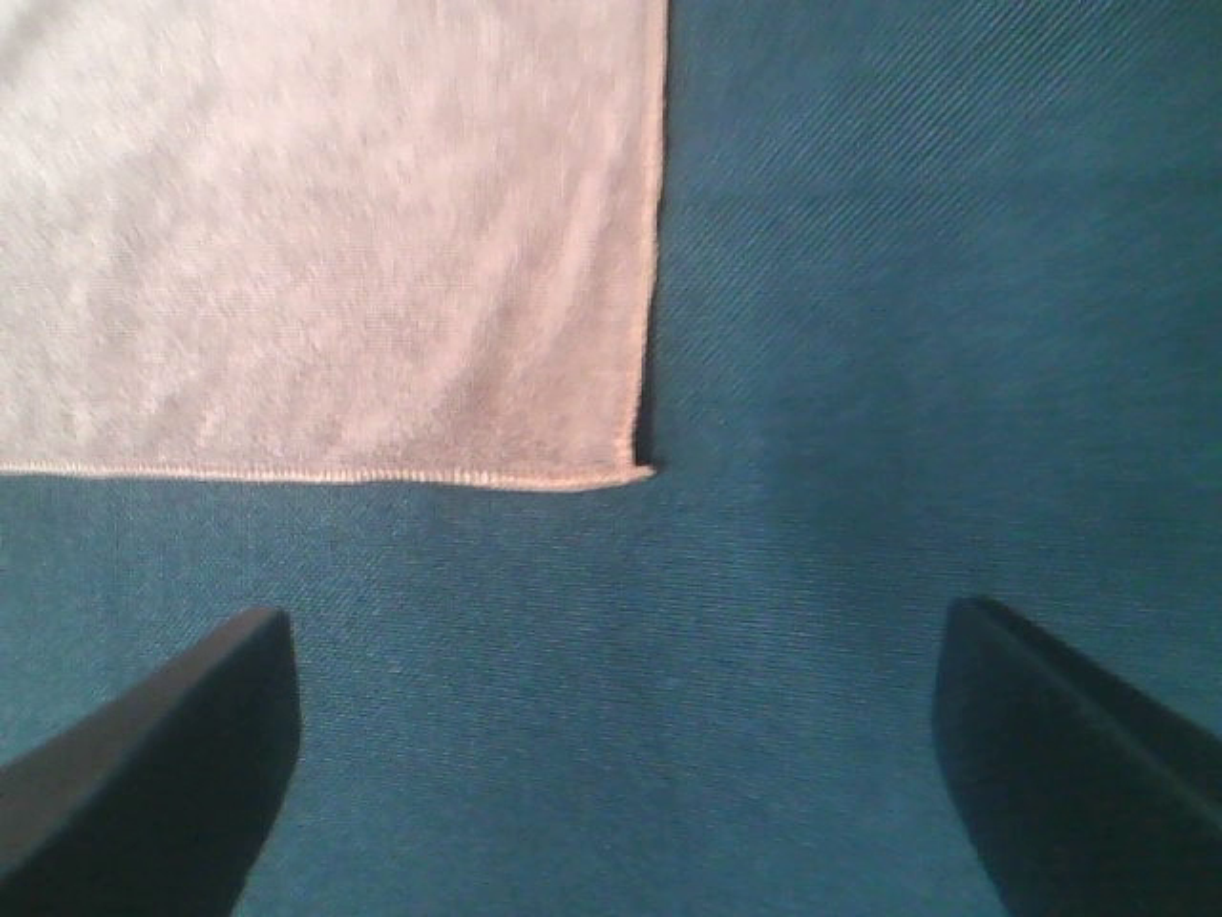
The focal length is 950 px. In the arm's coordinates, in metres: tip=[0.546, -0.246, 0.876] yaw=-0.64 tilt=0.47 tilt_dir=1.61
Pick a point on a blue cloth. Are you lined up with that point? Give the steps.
Blue cloth: at (634, 702)
Spot straight below the gripper: (747, 550)
Offset right in the picture ≈ -0.030 m
Offset up in the picture ≈ -0.041 m
Picture right, in the arm's axes = (cos(yaw), sin(yaw)) = (cos(-0.64), sin(-0.64)) = (0.802, -0.597)
Picture up, in the arm's axes = (-sin(yaw), cos(yaw)) = (0.597, 0.802)
Move = offset right * picture right + offset up * picture up = -0.030 * (0.802, -0.597) + (-0.041) * (0.597, 0.802) = (-0.049, -0.015) m
New position = tip + move = (0.546, -0.246) + (-0.049, -0.015) = (0.497, -0.261) m
Length of the move = sqrt((-0.049)^2 + (-0.015)^2) = 0.051 m
Lined up (within 0.02 m)? 0.051 >= 0.02, so no
